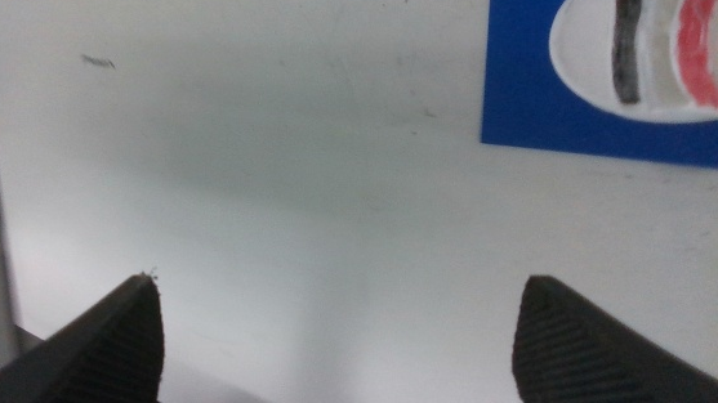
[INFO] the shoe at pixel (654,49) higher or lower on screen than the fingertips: higher
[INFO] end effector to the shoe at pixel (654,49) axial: 98 mm
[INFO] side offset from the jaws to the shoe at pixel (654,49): right: 110 mm
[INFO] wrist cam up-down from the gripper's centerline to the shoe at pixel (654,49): up: 43 mm
